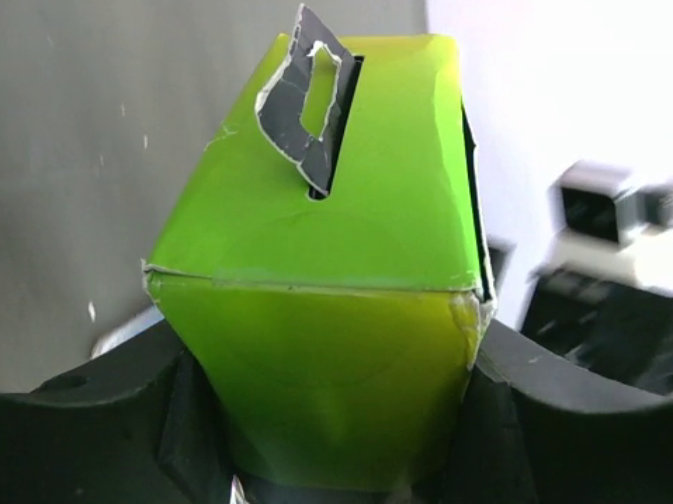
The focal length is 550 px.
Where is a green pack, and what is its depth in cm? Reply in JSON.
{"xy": [332, 313], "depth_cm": 7.4}
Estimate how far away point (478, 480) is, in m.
0.08
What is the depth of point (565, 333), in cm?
30.8
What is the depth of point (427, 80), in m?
0.11
